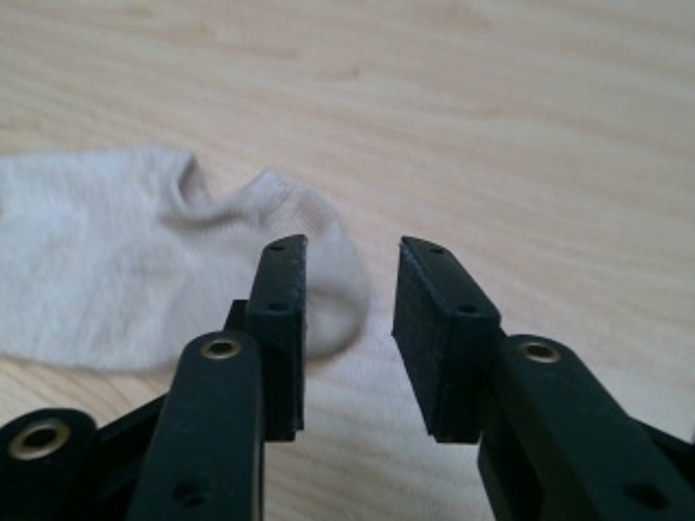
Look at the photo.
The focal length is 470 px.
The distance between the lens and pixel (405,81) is 8 inches.
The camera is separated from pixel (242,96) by 8 inches.
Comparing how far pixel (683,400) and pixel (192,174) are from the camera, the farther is pixel (192,174).
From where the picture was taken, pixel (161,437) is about 2 inches away.
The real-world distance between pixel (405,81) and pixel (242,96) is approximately 3 inches.
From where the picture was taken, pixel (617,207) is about 7 inches away.
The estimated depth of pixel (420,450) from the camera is 5 inches.
